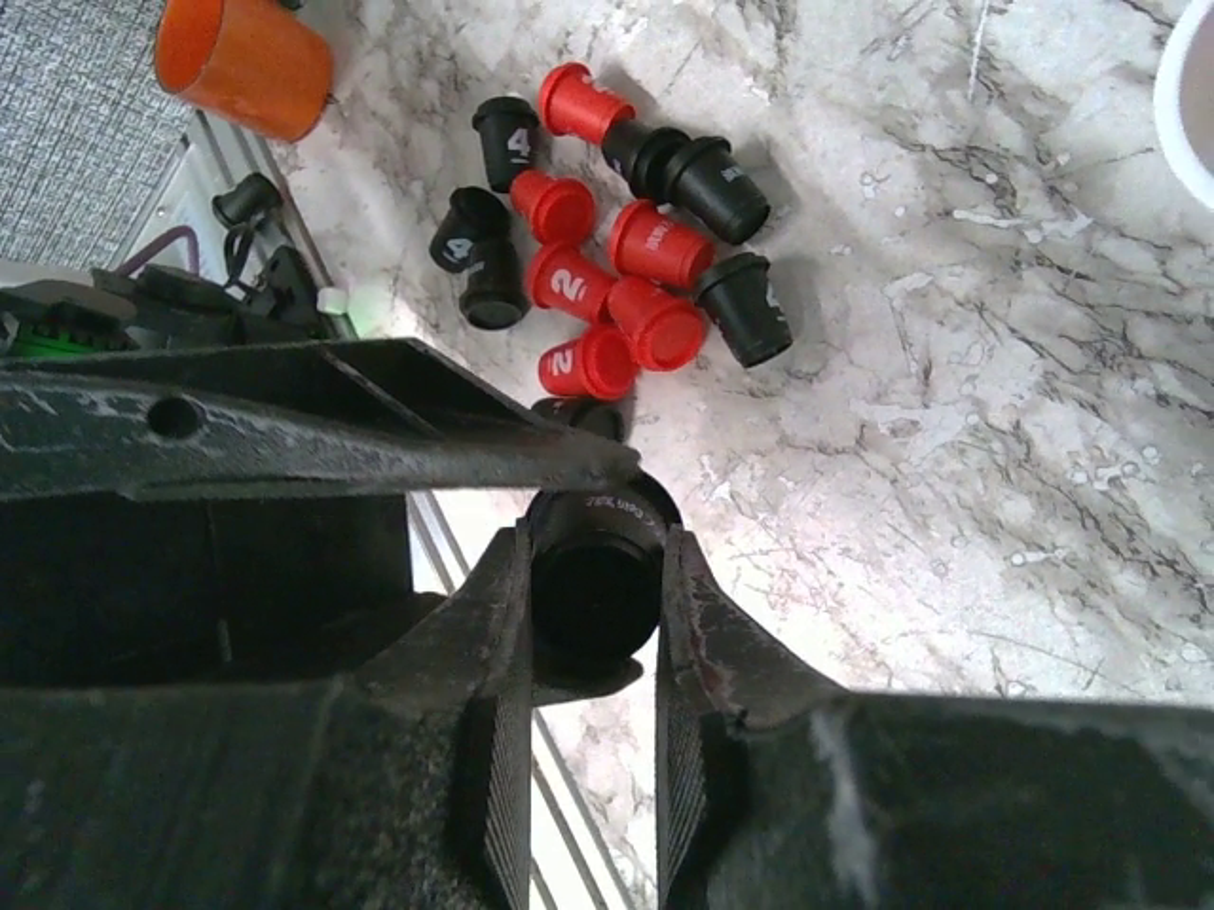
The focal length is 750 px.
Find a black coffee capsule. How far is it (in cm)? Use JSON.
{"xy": [478, 217], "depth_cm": 39.7}
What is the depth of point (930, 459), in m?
0.288
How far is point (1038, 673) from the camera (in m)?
0.262
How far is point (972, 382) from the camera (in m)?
0.282
